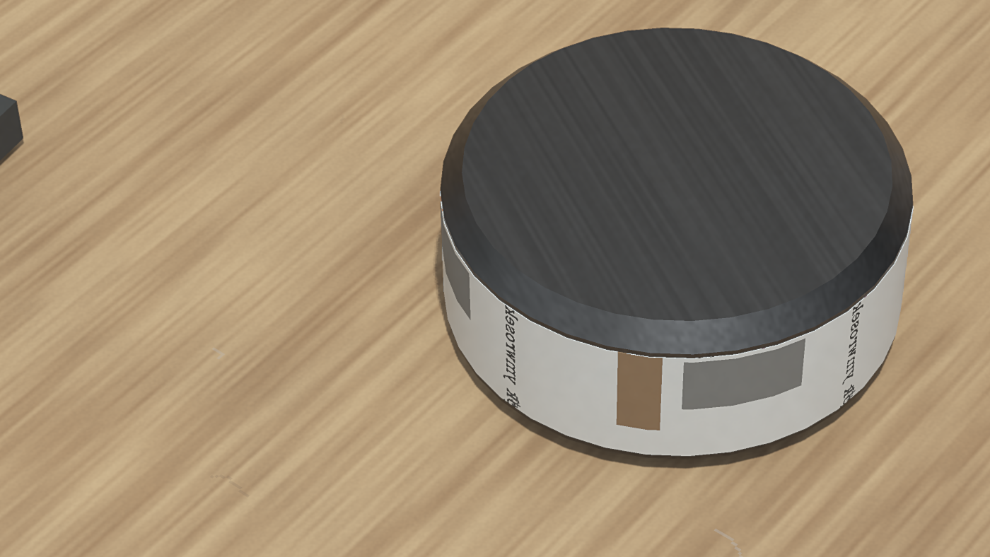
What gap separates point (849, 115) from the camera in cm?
51.8

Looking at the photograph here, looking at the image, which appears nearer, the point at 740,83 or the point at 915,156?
the point at 740,83

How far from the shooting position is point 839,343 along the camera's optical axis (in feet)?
1.62

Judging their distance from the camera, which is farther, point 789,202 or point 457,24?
point 457,24

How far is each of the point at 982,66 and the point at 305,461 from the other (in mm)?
170

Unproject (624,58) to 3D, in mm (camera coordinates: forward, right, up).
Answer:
(530, 24, 41)

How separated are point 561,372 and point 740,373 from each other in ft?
0.10

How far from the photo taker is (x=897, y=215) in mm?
502

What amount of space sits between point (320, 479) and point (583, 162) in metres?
0.07

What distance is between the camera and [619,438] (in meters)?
0.50

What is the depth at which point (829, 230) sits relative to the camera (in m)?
0.50

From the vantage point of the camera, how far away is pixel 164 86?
1.903 ft

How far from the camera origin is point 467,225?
1.645ft

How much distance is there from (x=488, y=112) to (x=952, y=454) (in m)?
0.10

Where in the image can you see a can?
(674, 242)

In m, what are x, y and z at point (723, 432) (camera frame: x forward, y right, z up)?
(0.497, 0.040, -0.027)

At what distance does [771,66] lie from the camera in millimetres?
528
